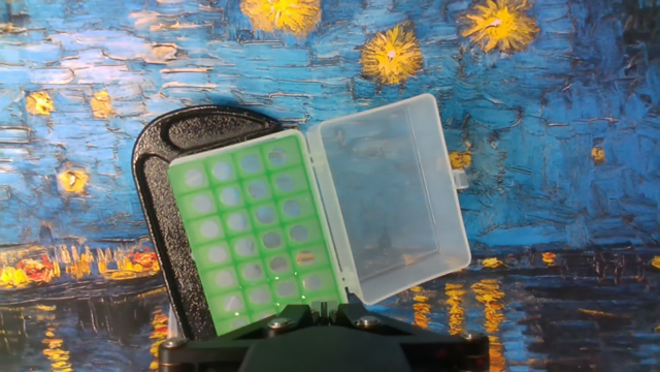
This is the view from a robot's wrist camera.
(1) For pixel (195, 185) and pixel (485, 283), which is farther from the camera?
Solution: pixel (485, 283)
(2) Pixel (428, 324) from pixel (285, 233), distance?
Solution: 8.5 in
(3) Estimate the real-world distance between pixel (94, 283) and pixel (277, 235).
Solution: 9.6 in
